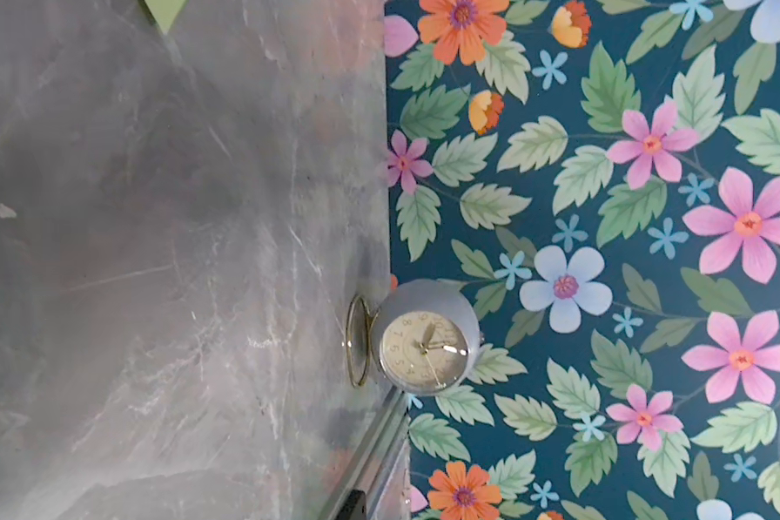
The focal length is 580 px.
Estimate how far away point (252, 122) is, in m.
0.295
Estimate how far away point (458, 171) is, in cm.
61.7
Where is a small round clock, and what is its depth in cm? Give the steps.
Pixel: (421, 334)
Edge pixels: (383, 372), (451, 286)
Apparent size = √((451 - 383)² + (372 - 286)²) = 110 px
Physical size ≈ 8.6 cm
Depth = focal length · physical size / apparent size = 580 · 8.6 / 110 = 45.3 cm
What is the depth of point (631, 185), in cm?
56.9
